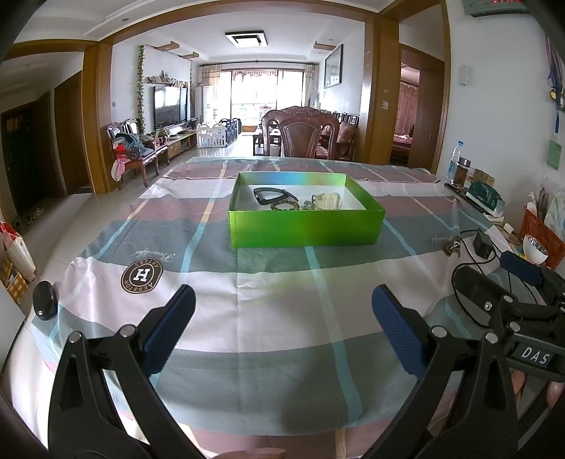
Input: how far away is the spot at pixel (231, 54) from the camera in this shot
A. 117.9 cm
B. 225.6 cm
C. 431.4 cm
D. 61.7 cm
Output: C
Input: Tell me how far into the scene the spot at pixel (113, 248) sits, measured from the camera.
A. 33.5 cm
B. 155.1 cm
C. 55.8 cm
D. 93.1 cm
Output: A
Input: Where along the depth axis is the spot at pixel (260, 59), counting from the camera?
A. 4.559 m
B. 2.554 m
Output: A
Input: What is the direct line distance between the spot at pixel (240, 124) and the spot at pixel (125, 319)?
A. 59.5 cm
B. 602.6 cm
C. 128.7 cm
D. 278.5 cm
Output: B
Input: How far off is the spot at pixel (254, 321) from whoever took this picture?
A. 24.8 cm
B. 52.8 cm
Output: A
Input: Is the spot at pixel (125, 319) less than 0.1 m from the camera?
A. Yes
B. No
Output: B
